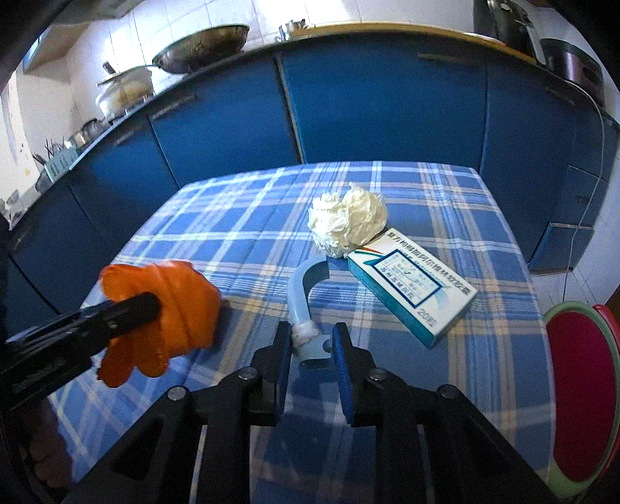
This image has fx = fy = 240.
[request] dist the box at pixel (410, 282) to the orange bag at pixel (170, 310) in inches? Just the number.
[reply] 6.2
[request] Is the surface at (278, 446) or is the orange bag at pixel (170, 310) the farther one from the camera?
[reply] orange bag at pixel (170, 310)
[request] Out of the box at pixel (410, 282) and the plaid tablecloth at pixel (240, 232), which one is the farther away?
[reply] plaid tablecloth
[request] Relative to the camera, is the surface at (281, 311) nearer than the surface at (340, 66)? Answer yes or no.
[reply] Yes
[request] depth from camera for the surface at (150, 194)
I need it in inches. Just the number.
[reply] 24.0
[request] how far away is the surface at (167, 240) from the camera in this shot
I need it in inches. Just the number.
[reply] 11.5
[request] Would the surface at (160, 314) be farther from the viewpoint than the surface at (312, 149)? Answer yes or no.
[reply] No
